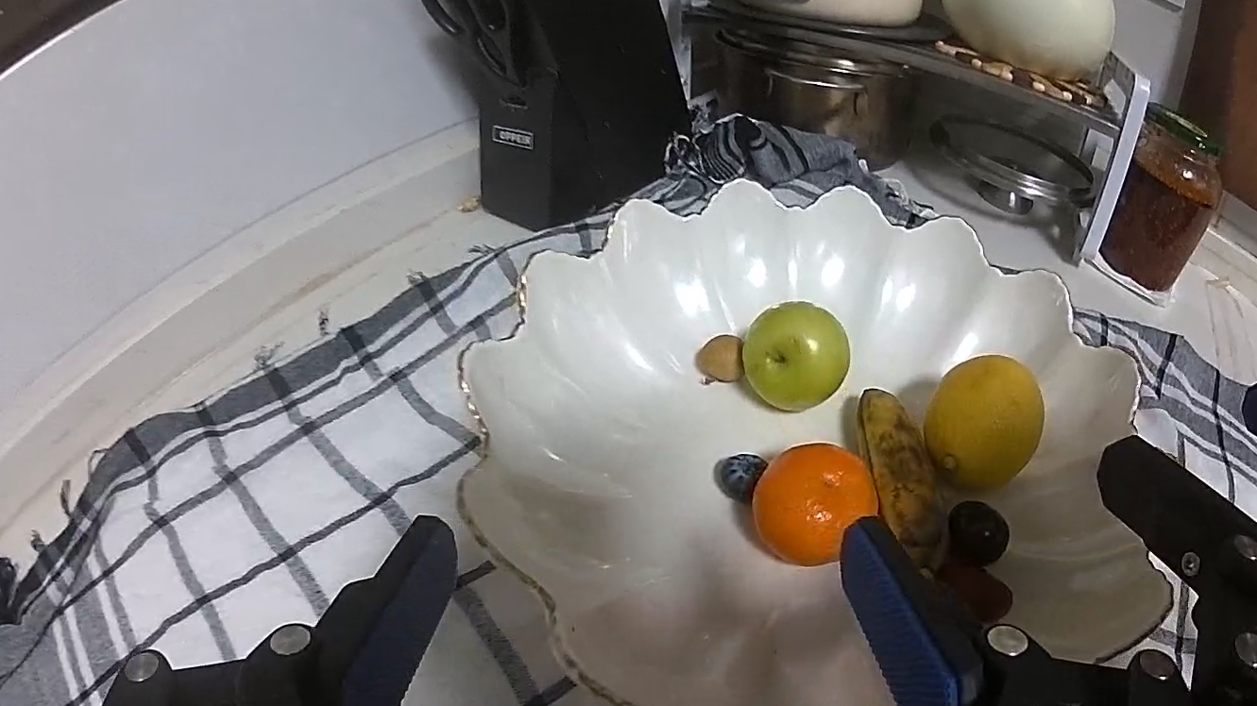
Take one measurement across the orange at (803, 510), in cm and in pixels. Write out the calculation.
Physical span ≈ 4.5 cm
Endpoints: (771, 548), (853, 453)
Span in the image = sqrt((853 - 771)^2 + (548 - 453)^2) = 125 px
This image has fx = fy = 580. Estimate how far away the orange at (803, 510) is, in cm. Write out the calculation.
Distance = focal length * physical span / span in the image = 580 * 4.5 / 125 = 20.9 cm
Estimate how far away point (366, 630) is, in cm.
7.2
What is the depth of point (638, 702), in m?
0.122
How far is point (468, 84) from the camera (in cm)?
40.4
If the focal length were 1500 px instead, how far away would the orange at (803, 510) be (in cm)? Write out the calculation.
Distance = focal length * physical span / span in the image = 1500 * 4.5 / 125 = 54.0 cm
